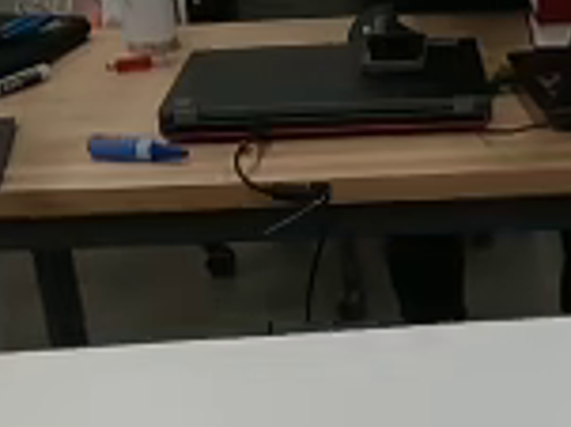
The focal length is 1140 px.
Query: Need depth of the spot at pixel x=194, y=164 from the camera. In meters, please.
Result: Approximately 1.20 m.
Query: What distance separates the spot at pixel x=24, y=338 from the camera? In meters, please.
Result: Approximately 2.24 m.
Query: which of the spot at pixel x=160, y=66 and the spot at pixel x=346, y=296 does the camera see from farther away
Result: The spot at pixel x=346, y=296.
